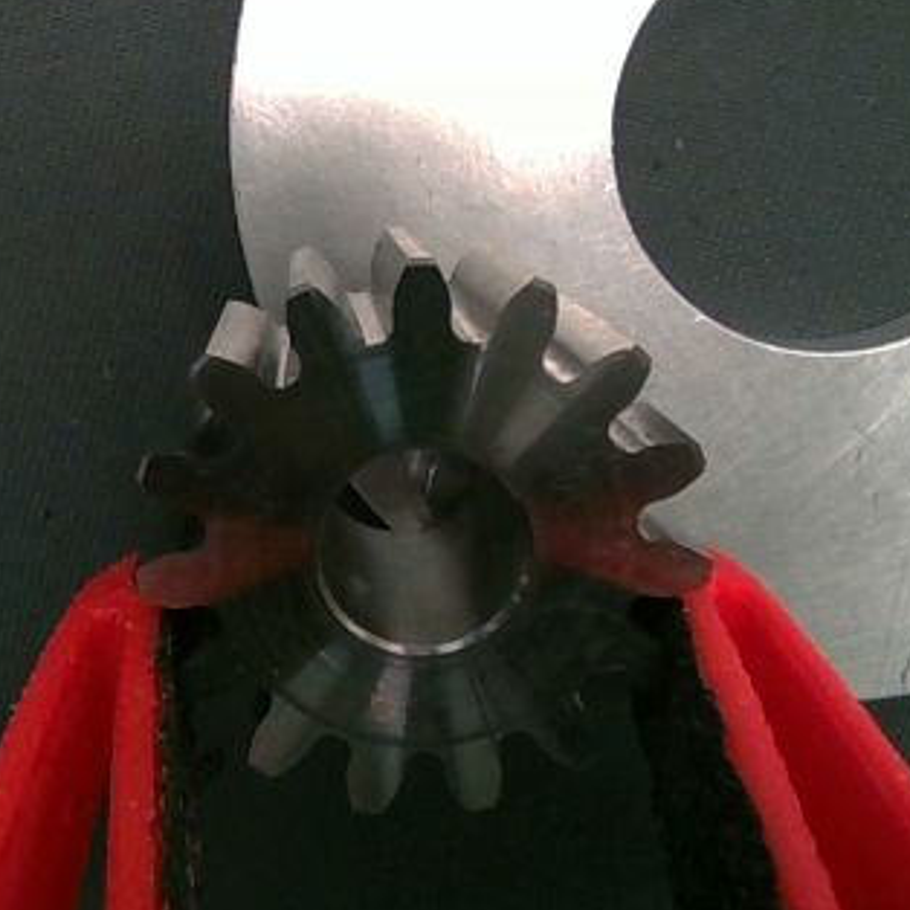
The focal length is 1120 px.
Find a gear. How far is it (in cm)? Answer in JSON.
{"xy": [427, 615], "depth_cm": 8.4}
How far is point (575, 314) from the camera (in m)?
0.080
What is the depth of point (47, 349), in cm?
14.1
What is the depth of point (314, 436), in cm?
7.8
